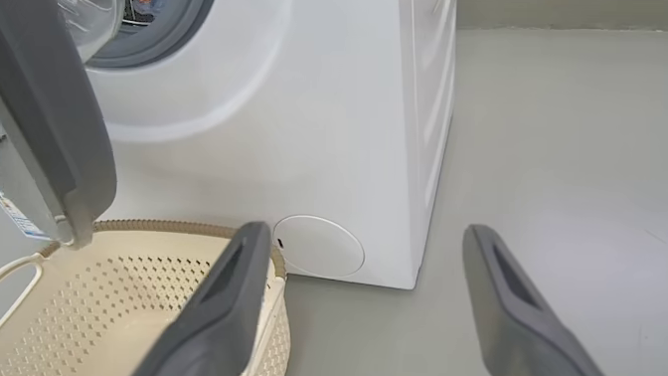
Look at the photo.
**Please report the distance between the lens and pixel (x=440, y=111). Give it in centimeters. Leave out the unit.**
60.4

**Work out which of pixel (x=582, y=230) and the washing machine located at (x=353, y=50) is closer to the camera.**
washing machine located at (x=353, y=50)

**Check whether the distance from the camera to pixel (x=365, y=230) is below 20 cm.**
no

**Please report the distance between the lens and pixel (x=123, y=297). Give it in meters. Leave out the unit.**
0.568

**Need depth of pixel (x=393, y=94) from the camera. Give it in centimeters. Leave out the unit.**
36.4

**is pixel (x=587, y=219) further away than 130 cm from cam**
no

